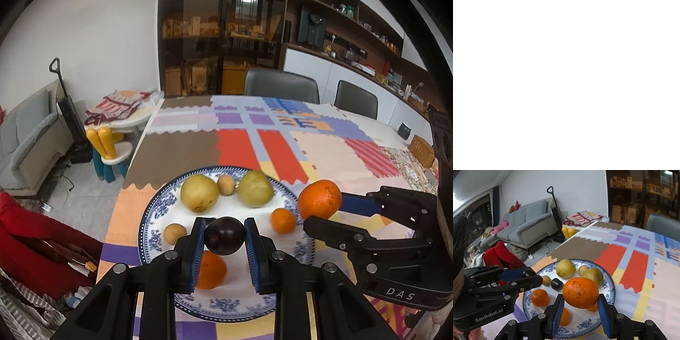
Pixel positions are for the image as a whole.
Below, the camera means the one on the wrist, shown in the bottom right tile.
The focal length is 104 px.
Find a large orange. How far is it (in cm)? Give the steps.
Position in the image: (581, 292)
Opposite edges: (563, 288), (598, 297)
Size in pixels = √((598 - 563)² + (297 - 288)²) = 36 px
Physical size ≈ 3.9 cm
Depth = focal length · physical size / size in pixels = 104 · 3.9 / 36 = 11.3 cm
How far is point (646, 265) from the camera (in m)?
0.277
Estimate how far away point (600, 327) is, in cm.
17.1
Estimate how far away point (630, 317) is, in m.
0.174
